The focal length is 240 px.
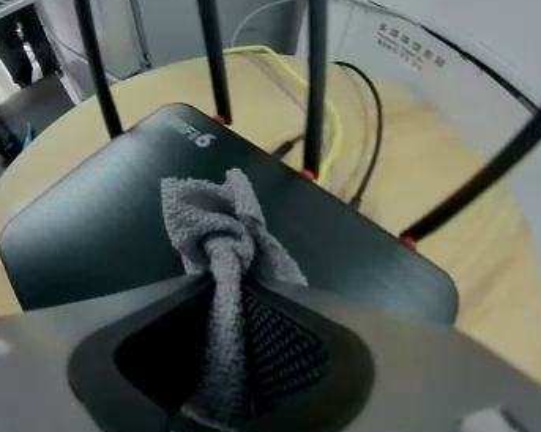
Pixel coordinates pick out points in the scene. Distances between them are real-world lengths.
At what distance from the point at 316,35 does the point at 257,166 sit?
0.084 metres

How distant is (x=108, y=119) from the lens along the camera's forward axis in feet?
0.455

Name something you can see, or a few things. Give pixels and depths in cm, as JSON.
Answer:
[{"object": "bunched grey cloth", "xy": [218, 227], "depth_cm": 11.1}]

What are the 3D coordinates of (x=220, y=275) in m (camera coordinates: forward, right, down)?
(0.105, -0.022, 0.027)

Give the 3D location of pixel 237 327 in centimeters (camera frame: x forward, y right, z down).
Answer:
(10.6, -1.3, 5.1)

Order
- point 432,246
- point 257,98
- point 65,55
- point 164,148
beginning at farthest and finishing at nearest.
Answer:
point 65,55, point 257,98, point 432,246, point 164,148

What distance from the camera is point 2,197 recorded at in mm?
145

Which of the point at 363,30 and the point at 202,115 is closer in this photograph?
the point at 202,115

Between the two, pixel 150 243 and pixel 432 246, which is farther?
pixel 432 246

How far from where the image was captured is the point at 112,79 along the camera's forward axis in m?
0.279

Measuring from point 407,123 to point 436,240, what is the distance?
0.145 m

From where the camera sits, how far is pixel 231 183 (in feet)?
0.380

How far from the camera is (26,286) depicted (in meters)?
0.094

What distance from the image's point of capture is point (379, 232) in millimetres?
143

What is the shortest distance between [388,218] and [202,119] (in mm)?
176

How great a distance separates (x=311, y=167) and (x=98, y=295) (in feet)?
0.491

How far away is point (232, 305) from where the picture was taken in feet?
0.338

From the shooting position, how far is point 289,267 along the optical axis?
0.122 metres
